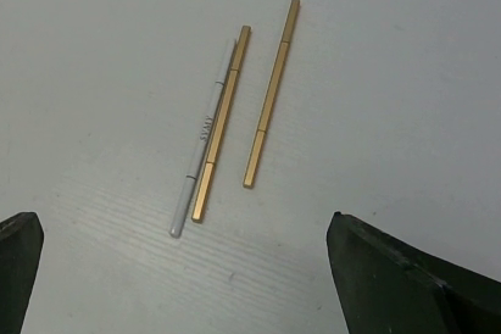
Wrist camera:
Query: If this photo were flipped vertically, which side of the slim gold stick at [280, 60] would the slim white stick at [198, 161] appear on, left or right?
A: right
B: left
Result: B
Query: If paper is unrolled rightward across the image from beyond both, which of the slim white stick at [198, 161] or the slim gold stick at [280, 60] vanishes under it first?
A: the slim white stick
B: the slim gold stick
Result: A
